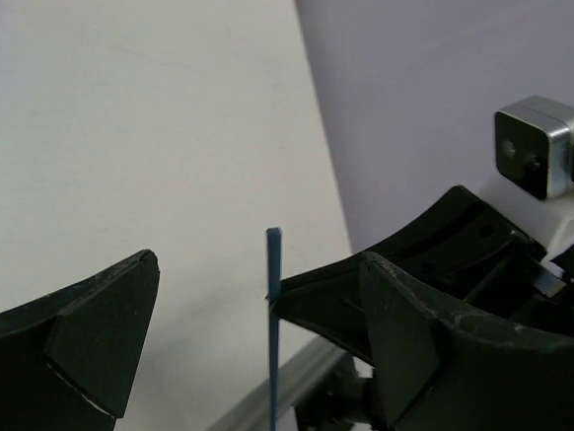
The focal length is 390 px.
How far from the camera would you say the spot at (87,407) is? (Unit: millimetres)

93

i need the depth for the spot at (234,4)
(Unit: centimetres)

57.6

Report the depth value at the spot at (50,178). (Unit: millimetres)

286

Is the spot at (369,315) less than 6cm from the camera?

no

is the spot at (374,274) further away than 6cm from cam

yes

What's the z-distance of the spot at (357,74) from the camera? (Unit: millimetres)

815

